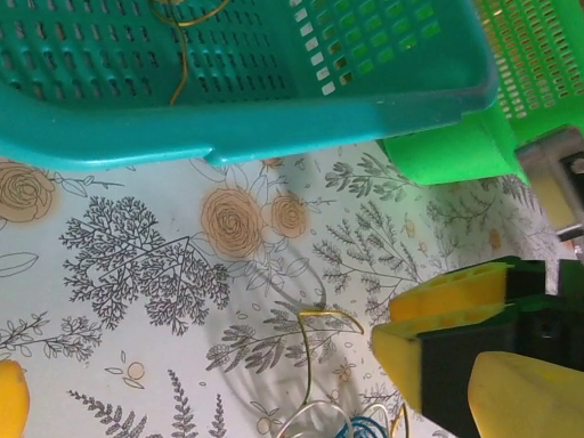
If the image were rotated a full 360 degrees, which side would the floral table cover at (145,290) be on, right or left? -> Left.
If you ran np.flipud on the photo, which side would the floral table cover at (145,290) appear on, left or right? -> Left.
